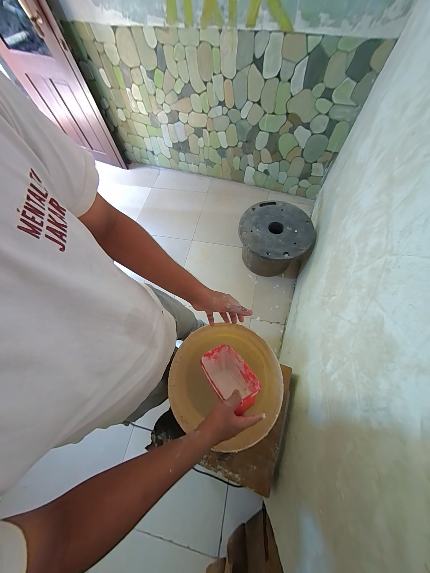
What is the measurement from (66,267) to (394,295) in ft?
2.005

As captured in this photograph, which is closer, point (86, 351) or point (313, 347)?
point (86, 351)

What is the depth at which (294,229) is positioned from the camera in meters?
1.268

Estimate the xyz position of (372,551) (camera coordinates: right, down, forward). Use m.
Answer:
(0.249, 0.420, 0.300)

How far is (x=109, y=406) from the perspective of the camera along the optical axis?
29.0 cm

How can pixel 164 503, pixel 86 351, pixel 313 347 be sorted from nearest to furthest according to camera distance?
1. pixel 86 351
2. pixel 313 347
3. pixel 164 503

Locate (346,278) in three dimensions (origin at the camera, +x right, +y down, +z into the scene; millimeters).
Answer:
(465, -27, 669)

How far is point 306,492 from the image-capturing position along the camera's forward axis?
0.517 meters

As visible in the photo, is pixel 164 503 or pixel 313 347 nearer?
pixel 313 347

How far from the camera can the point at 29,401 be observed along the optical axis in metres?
0.164

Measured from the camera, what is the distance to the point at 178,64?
1292 mm

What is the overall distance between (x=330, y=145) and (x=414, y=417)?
71.25 inches

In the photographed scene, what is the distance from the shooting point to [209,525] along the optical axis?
94.3 centimetres

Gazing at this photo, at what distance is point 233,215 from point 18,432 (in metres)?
1.857

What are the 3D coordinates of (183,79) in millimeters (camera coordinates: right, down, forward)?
(-230, -1498, 1372)

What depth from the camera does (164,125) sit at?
170.1 cm

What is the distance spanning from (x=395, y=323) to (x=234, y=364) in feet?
1.279

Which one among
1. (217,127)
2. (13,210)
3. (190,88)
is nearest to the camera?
(13,210)

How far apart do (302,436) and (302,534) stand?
0.690 feet

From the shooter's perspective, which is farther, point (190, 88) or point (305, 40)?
point (190, 88)

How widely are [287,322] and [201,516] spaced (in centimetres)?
116.3

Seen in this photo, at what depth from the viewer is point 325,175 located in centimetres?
164.3

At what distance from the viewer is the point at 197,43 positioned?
1163mm
